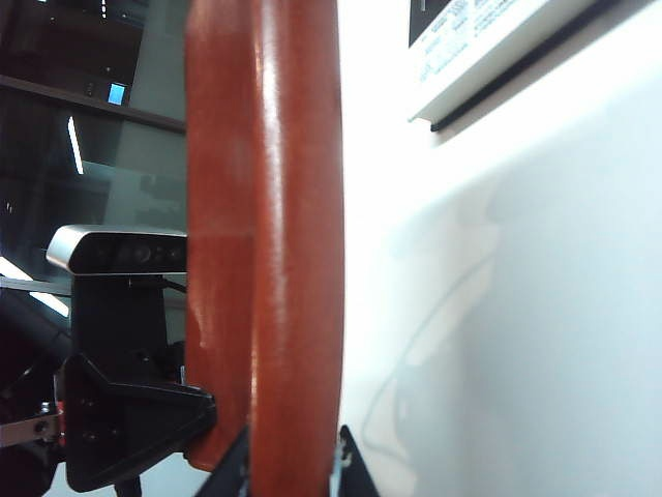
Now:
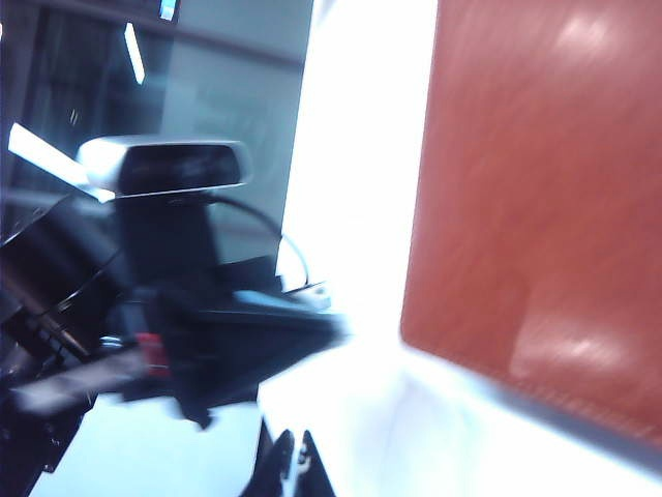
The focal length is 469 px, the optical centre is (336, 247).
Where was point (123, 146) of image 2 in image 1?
moved
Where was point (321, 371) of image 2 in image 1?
hidden
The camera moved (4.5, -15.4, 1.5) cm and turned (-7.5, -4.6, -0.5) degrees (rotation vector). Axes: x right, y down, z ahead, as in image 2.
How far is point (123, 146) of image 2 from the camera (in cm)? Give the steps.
In image 1: it moved, so can't triangulate
Depth ≈ 21.4 cm
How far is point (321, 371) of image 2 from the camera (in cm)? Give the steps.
In image 1: hidden, so can't triangulate
Depth ≈ 49.1 cm
